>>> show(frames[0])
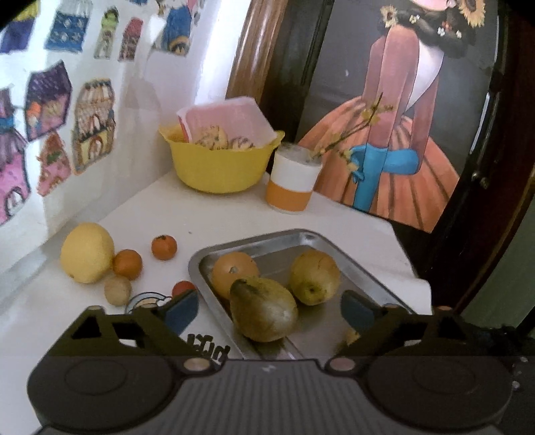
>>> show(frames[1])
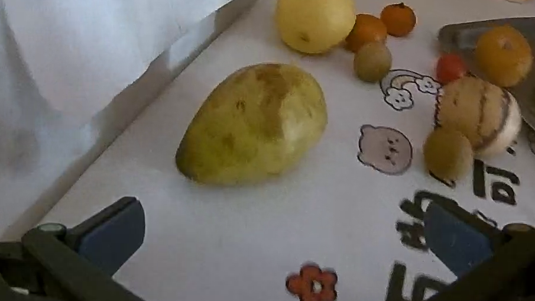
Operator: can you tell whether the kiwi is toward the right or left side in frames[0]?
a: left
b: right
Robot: a
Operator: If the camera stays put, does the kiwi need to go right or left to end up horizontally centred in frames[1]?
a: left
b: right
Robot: a
